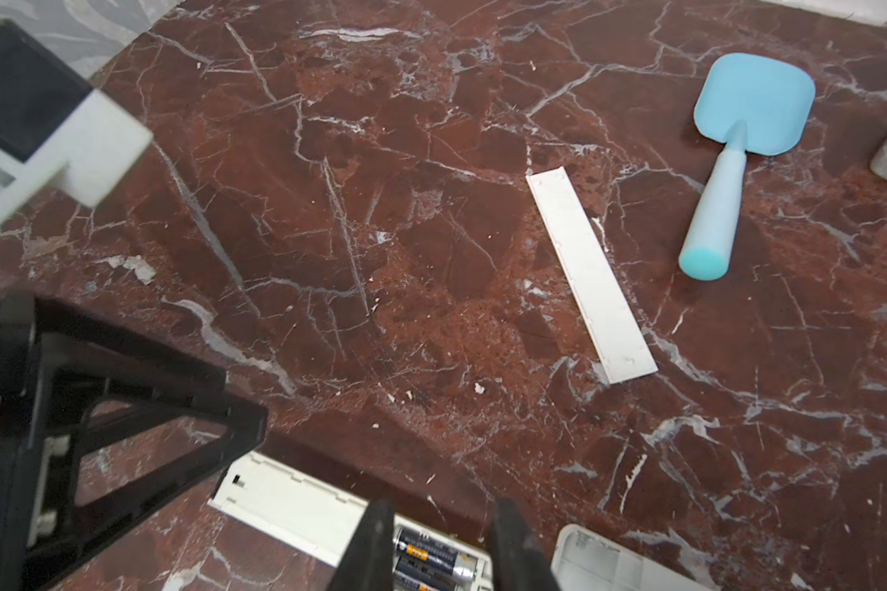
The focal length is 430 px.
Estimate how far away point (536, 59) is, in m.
0.384
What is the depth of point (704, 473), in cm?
22.8
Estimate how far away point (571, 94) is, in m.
0.361
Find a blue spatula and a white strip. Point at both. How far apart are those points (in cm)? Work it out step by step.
Blue spatula: at (757, 95), depth ~ 32.1 cm
White strip: at (616, 335), depth ~ 26.2 cm
Gap across the image ~ 20.5 cm
Depth gap = 32.1 - 26.2 = 5.9 cm
Total distance = sqrt(gap across the image**2 + depth gap**2) = sqrt(20.5**2 + 5.9**2) = 21.3 cm
